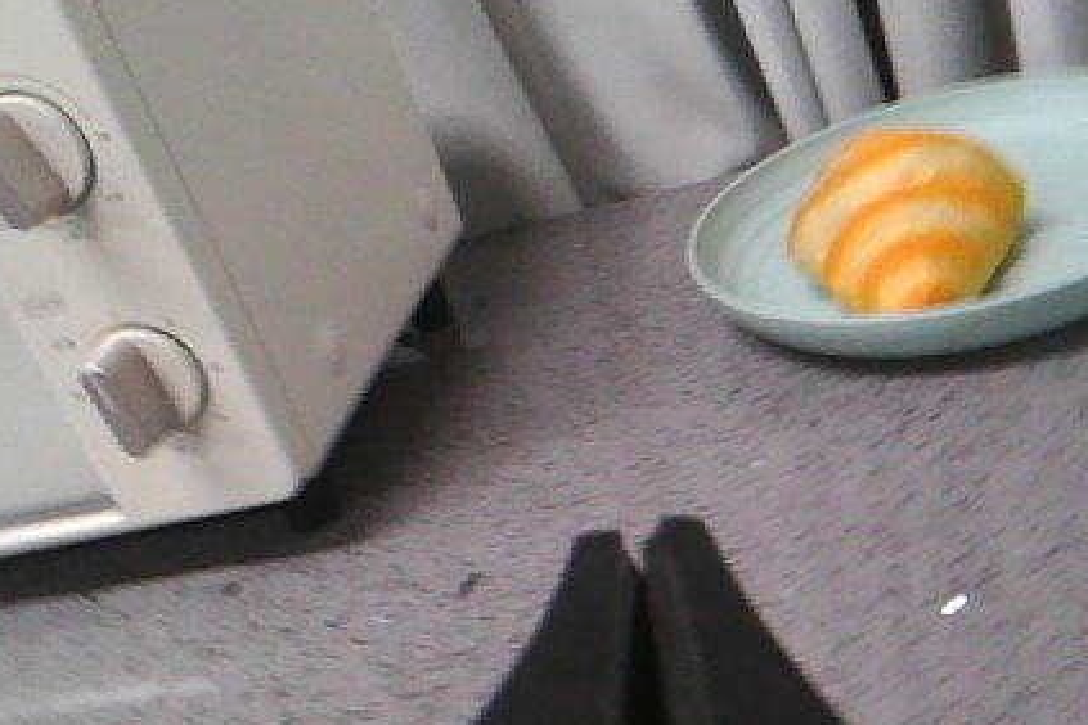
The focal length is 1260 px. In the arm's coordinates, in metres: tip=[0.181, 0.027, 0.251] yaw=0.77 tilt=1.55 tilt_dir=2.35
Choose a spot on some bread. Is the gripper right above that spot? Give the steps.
Bread: at (909, 219)
Going straight down, the gripper lands: below the picture
Gap right in the picture: about 0.067 m
Gap up in the picture: about 0.304 m
Picture right, in the arm's axes = (cos(yaw), sin(yaw)) = (cos(0.77), sin(0.77)) = (0.718, 0.696)
Picture up, in the arm's axes = (-sin(yaw), cos(yaw)) = (-0.696, 0.718)
Move = gap right * picture right + gap up * picture up = 0.067 * (0.718, 0.696) + 0.304 * (-0.696, 0.718) = (-0.163, 0.265) m
New position = tip + move = (0.181, 0.027) + (-0.163, 0.265) = (0.018, 0.292) m
Length of the move = sqrt((-0.163)^2 + 0.265^2) = 0.311 m
Lined up (within 0.02 m)? 0.311 >= 0.02, so no
